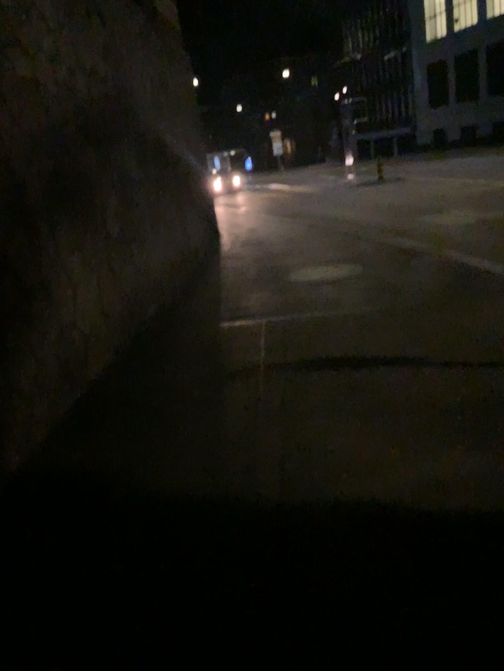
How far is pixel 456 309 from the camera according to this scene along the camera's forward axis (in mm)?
4711

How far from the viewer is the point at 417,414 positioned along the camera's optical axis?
3191mm

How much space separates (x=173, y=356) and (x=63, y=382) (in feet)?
3.21

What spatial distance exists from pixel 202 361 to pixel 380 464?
198 cm

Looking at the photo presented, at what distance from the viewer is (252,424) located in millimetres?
3271

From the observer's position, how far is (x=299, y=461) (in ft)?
9.27

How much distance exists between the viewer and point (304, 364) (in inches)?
164

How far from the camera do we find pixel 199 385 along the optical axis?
12.9ft

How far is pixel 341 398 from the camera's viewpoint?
11.5 feet

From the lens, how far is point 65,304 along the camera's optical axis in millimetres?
4086

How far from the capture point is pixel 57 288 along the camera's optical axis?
13.0ft

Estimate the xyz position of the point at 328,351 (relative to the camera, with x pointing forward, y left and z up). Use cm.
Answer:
(439, -60, -18)

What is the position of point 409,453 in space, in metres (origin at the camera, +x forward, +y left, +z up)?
(2.79, -0.79, -0.62)

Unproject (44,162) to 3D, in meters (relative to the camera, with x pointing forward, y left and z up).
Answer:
(4.03, 1.47, 1.19)
